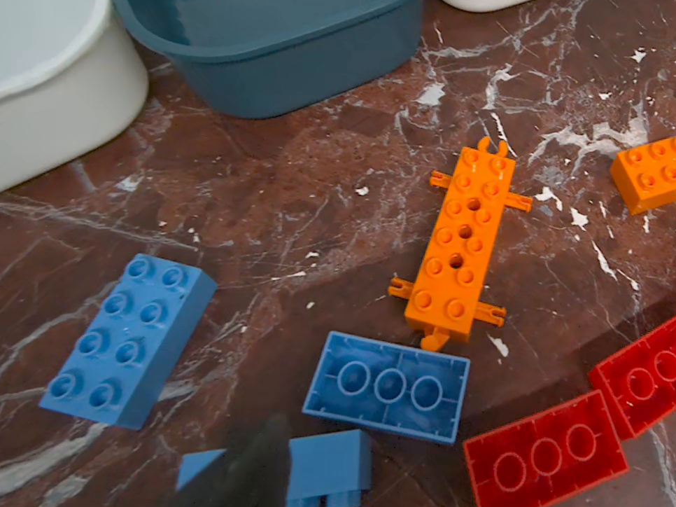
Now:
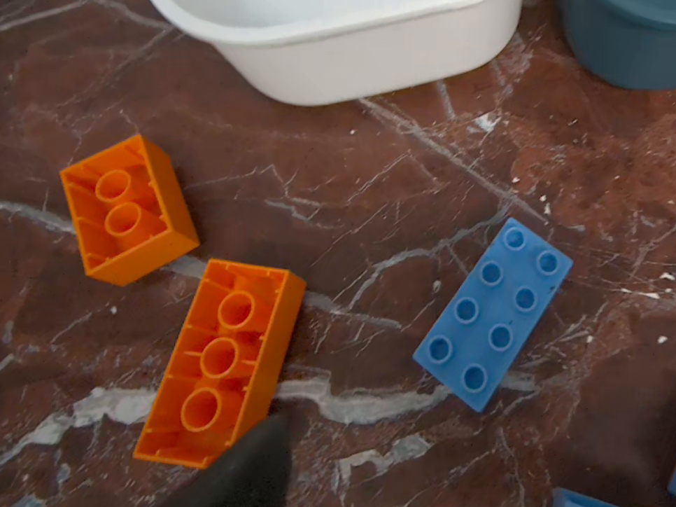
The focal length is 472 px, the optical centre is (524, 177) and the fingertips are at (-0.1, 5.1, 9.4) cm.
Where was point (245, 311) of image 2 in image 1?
out of view
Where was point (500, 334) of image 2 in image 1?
[126, 351]
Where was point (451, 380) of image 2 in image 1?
[80, 408]
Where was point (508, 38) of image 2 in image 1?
[138, 107]
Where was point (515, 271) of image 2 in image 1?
[138, 294]
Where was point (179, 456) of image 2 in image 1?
out of view
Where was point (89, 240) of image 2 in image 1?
out of view
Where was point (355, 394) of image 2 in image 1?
out of view
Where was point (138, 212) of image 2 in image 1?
out of view
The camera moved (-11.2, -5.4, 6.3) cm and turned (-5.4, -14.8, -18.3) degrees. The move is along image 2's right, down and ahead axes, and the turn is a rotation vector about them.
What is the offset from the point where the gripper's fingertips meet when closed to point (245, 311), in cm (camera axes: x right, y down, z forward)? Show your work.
In image 1: out of view, so can't triangulate
Depth by eye ~ 18.7 cm
Right of the camera ~ -11.0 cm
Down from the camera ~ 5.0 cm
From the fingertips = (right, down, depth) - fingertips = (-11.0, 5.0, 18.7) - (-0.1, 5.1, 9.4) = (-10.9, -0.1, 9.3) cm
Between the fingers? no
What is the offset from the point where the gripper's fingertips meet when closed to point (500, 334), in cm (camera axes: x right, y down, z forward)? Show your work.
In image 1: (126, 351)
Lens distortion: small
With the camera's turn undone = (126, 351) rotated by (5.4, 14.8, 18.3) degrees = (283, 187)
Shift in x = 283 - 500 = -217 px
Pixels from centre = 283 - 524 = -241 px
Depth = (focal length * move right - pixels from centre * move ahead) / shift = (472 * (-11.2) - (-241) * 6.3) / (-217) = (-5286.4 - (-1518.3)) / (-217) = -3768.1 / (-217) = 17.4 cm
Right of the camera ~ -0.9 cm
Down from the camera ~ 5.4 cm
From the fingertips = (right, down, depth) - fingertips = (-0.9, 5.4, 17.4) - (-0.1, 5.1, 9.4) = (-0.8, 0.3, 8.0) cm
Between the fingers? no
